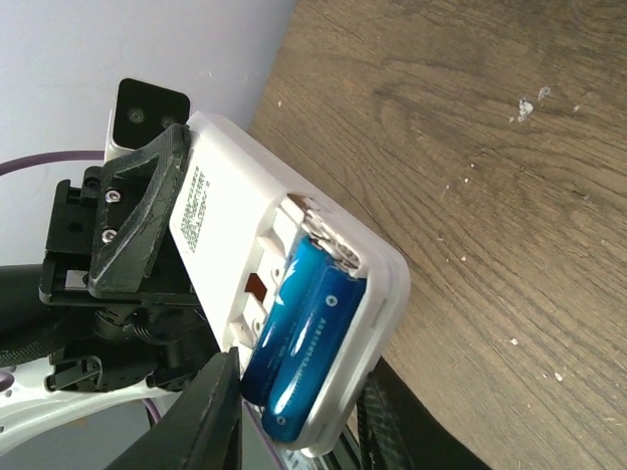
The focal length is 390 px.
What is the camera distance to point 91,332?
27.1 cm

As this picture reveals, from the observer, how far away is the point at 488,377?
0.289 meters

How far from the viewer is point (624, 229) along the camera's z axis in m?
0.230

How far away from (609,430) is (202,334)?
337 mm

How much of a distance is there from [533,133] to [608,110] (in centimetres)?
4.3

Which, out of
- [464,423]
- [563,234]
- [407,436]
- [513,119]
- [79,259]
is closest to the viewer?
[407,436]

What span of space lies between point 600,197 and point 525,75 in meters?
0.100

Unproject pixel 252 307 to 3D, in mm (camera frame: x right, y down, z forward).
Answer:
(-16, 19, 102)

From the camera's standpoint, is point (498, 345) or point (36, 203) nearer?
point (498, 345)

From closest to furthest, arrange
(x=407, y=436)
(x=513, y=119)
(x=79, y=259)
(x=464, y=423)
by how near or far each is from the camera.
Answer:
(x=407, y=436) < (x=79, y=259) < (x=513, y=119) < (x=464, y=423)

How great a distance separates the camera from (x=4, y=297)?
22.0 cm

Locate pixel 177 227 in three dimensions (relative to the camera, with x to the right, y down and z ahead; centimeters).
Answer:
(-5.2, -0.3, 15.0)

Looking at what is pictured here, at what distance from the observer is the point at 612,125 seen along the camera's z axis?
23.5 cm

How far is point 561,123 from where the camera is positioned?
0.843ft

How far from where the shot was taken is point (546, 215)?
0.860 ft

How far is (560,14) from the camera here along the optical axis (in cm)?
25.9

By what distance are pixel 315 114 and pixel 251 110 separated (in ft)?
0.686

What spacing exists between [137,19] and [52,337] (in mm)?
412

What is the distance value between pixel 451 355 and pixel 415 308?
0.157 feet

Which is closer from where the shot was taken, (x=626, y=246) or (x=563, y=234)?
(x=626, y=246)

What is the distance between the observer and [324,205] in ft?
0.310

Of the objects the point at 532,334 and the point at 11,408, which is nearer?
the point at 532,334

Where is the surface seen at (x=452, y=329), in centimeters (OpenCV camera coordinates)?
(11.1, 7.6, 31.3)
